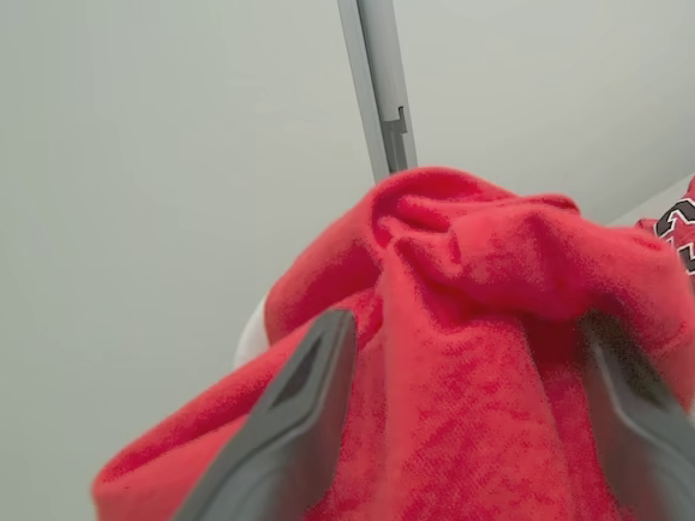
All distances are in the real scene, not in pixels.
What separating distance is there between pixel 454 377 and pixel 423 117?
73.0 cm

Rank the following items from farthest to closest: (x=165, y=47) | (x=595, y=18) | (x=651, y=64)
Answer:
(x=651, y=64) > (x=595, y=18) > (x=165, y=47)

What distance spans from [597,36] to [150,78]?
70.3cm

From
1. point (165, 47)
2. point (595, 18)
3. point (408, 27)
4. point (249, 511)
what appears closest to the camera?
point (249, 511)

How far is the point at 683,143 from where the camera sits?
1.164m

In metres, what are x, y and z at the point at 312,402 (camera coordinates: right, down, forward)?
(-0.005, 0.021, 0.088)

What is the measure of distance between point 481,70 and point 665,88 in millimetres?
507

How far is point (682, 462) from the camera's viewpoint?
0.210 ft

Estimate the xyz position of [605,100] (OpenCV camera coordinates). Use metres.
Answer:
(0.452, -0.288, 0.980)

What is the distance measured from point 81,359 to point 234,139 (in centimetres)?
26.1

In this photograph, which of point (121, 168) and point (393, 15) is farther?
point (393, 15)

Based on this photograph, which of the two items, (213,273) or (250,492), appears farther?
(213,273)

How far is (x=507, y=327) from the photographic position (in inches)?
3.82

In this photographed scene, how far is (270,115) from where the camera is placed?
0.675m

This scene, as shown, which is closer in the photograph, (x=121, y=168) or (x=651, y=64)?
(x=121, y=168)

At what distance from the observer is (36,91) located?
55.6cm

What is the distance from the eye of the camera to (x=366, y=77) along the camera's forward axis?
0.733m

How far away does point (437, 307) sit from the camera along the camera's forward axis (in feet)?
0.336

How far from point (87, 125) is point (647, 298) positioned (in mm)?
579

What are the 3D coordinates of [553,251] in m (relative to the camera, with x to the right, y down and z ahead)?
(0.033, -0.002, 0.091)

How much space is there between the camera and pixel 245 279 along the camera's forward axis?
0.701 meters

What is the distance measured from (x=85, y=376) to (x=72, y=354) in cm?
2.6

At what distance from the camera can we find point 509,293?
0.096m
